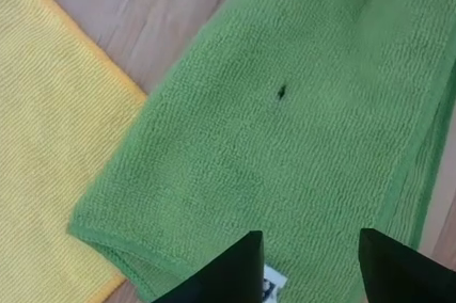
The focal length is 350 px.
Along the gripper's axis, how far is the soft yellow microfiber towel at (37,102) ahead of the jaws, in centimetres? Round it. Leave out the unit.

10

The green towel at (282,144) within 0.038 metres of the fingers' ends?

no

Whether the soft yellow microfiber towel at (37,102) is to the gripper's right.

no

